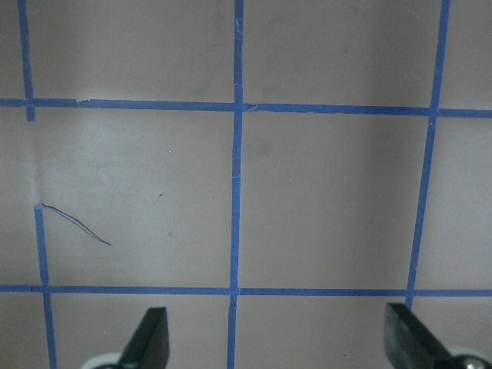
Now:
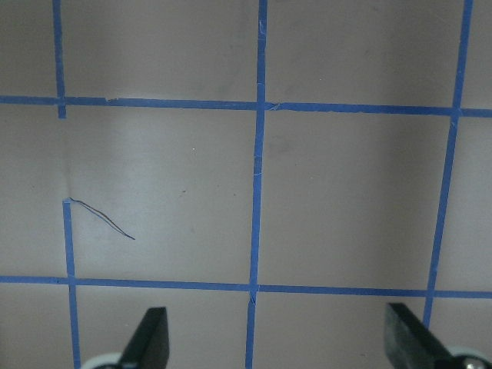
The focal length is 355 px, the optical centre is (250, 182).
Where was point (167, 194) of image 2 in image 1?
[143, 198]
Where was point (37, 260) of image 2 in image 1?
[8, 268]
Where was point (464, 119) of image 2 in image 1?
[442, 119]
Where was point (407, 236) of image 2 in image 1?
[387, 236]
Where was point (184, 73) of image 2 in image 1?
[158, 73]
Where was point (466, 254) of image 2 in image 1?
[444, 253]
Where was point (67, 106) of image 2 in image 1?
[35, 108]
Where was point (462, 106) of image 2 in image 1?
[440, 106]
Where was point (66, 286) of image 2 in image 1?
[40, 294]
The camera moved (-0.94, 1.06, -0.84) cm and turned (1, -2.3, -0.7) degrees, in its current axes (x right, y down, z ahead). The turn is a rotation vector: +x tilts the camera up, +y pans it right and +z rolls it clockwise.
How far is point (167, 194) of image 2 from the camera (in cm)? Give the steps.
In image 1: (143, 198)
Lens distortion: small
With the camera's turn undone = (143, 198) rotated by (-1, 2.3, 0.7) degrees = (158, 203)
Disparity in x = 158 − 167 = -9 px, too small to triangulate
Estimated depth ≈ 45.7 cm
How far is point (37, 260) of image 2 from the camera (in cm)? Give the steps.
In image 1: (8, 268)
Lens distortion: small
With the camera's turn undone = (8, 268) rotated by (-1, 2.3, 0.7) degrees = (26, 269)
Disparity in x = 26 − 37 = -11 px
Pixels from centre = 26 − 250 = -224 px
Depth = (focal length × move right − pixels from centre × move ahead) / disparity = (355 × (-0.94) − (-224) × (-0.84)) / (-11) = (-333.7 − 188.16) / (-11) = -521.86 / (-11) = 47.4 cm
